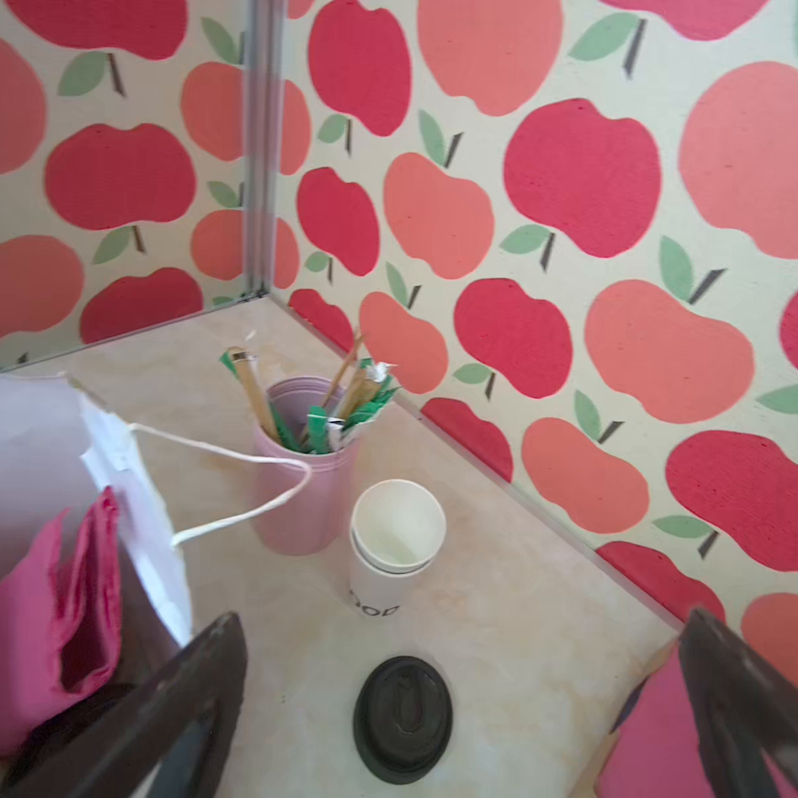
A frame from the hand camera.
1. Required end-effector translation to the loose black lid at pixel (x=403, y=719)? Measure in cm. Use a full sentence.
The end effector reaches the loose black lid at pixel (x=403, y=719) with its fingertips after moving 4.9 centimetres left, 33.8 centimetres down and 16.3 centimetres forward.
